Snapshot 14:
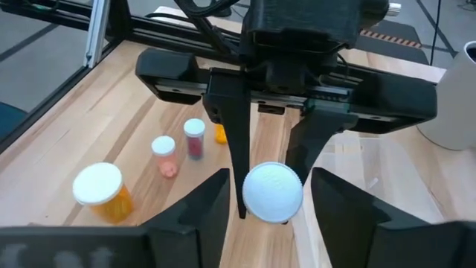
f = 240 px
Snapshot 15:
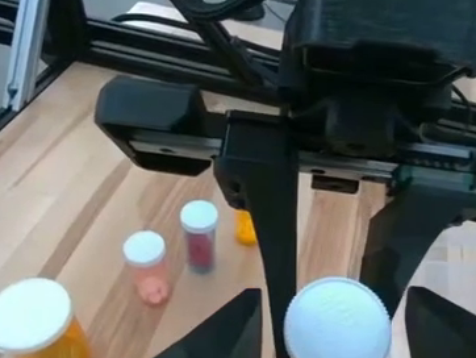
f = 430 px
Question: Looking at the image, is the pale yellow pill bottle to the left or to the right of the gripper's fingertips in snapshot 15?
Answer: Left.

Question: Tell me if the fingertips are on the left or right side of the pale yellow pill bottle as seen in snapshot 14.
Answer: Right.

